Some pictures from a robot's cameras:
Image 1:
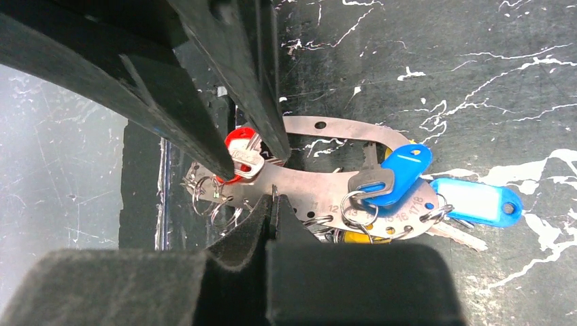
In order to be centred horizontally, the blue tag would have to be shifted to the left.
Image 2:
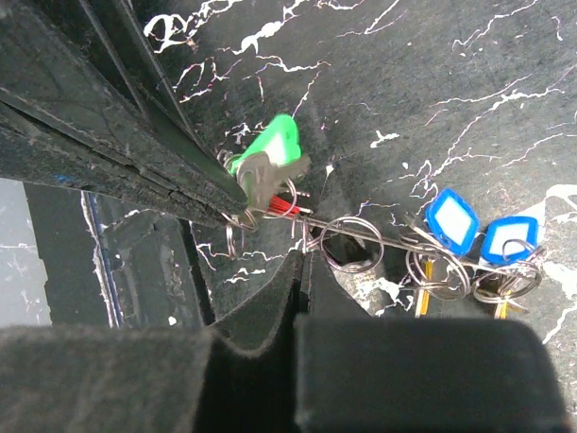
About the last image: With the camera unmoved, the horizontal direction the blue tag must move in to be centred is left.
